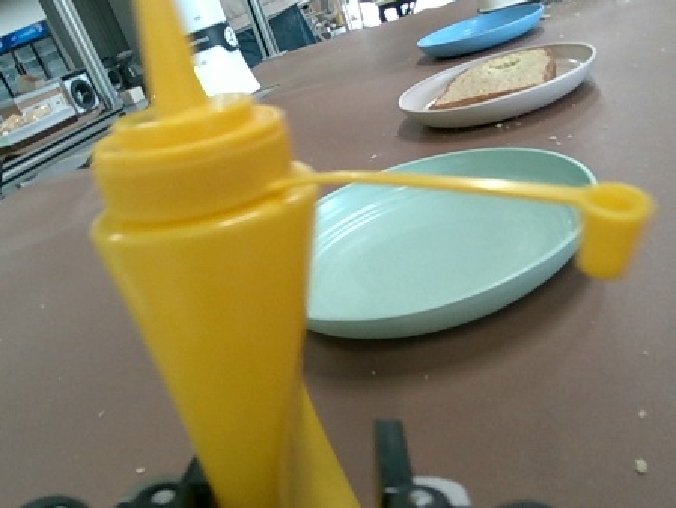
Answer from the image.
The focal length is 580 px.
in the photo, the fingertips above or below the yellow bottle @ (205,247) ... below
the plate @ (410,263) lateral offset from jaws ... 48mm to the right
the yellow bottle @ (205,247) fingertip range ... 103mm
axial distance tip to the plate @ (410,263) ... 178mm
